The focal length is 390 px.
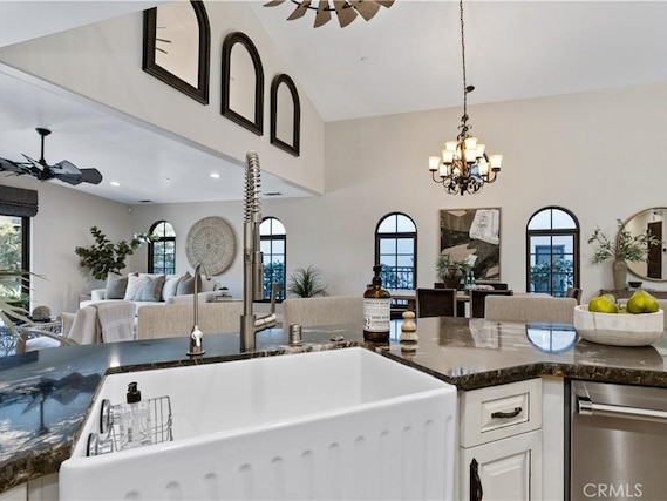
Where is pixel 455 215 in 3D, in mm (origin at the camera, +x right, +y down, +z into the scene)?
(1789, -516, 5773)

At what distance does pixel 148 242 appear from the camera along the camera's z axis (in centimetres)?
768

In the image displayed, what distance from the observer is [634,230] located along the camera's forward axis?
5.00 meters

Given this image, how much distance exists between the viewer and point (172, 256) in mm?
7678

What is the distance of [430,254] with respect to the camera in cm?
592

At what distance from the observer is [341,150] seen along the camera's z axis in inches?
257

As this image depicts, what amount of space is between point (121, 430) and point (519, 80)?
5674mm

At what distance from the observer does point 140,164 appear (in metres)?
5.07

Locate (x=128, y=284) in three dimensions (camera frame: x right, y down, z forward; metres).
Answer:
(-3.41, 0.56, 6.56)

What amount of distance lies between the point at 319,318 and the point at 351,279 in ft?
14.0

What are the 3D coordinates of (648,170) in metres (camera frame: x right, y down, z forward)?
(3.98, -1.01, 4.95)

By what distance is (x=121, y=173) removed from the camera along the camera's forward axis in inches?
218

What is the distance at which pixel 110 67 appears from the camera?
287 cm

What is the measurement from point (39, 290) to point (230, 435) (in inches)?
280

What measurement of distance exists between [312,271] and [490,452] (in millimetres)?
5556

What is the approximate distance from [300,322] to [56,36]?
239 cm

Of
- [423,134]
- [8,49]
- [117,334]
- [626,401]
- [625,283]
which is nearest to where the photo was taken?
[626,401]

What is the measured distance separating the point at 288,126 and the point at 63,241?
4.39m

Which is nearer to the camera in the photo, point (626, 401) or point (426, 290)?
point (626, 401)

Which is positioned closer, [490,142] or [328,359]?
[328,359]

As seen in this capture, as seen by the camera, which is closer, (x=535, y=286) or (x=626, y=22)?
(x=626, y=22)

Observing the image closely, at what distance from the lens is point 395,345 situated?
56.0 inches

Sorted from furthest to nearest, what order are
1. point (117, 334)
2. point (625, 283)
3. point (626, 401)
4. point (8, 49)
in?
point (625, 283) > point (117, 334) > point (8, 49) > point (626, 401)
